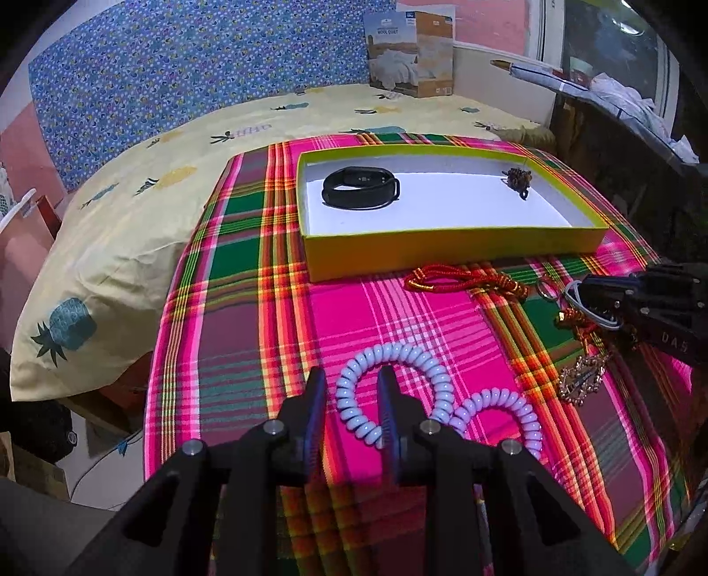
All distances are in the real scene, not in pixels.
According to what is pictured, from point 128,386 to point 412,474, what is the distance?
27.84 inches

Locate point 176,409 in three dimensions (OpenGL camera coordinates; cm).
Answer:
(-9.0, -5.5, -11.3)

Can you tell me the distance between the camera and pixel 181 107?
2.629ft

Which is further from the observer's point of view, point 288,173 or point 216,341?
point 288,173

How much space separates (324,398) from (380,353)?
38 millimetres

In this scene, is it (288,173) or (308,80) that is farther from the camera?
(308,80)

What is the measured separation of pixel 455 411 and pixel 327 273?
10.3 centimetres

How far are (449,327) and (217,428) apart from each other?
131mm

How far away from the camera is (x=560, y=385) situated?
114 mm

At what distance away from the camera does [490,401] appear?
0.362 ft

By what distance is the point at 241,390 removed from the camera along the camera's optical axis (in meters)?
0.122

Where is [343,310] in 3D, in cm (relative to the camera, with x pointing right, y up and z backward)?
(-0.4, -0.4, -15.2)

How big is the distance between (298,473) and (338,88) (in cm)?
156.1

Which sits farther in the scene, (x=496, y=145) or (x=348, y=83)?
(x=348, y=83)

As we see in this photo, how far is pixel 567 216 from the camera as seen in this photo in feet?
0.712

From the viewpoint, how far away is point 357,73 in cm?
115.3

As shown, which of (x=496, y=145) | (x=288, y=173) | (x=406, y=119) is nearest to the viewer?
(x=288, y=173)

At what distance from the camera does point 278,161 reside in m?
0.295

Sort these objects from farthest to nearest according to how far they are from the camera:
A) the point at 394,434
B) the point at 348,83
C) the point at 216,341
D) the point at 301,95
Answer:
the point at 348,83
the point at 301,95
the point at 216,341
the point at 394,434

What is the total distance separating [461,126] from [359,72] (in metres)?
0.961

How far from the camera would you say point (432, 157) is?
25.4 centimetres

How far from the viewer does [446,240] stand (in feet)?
0.497

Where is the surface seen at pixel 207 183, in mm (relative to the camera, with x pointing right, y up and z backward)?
(-275, 233, -435)
